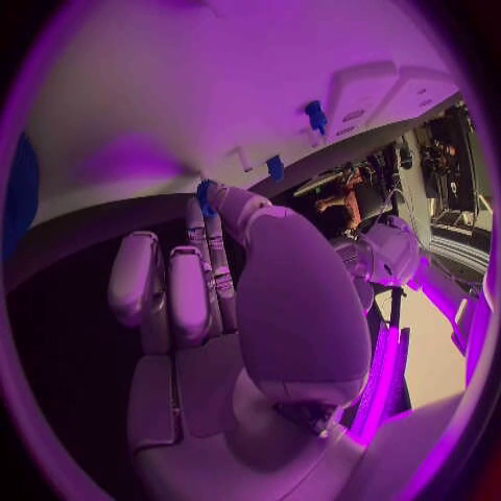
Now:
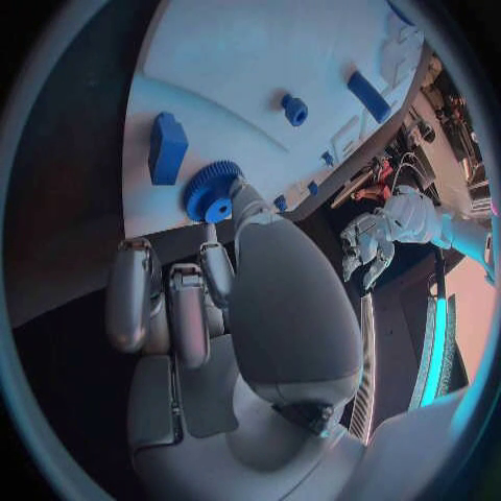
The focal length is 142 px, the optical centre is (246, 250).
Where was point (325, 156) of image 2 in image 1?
[313, 110]
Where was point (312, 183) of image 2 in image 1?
[274, 159]
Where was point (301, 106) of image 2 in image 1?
moved
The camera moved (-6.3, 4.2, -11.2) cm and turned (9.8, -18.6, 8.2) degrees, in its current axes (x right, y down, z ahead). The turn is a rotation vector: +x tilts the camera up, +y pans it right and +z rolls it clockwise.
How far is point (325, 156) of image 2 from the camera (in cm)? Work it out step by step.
Match in image 1: (313, 110)
Lens distortion: too large to triangulate
Estimated depth ≈ 18.8 cm
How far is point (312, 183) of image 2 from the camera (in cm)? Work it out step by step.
Match in image 1: (274, 159)
Lens distortion: too large to triangulate
Estimated depth ≈ 26.9 cm
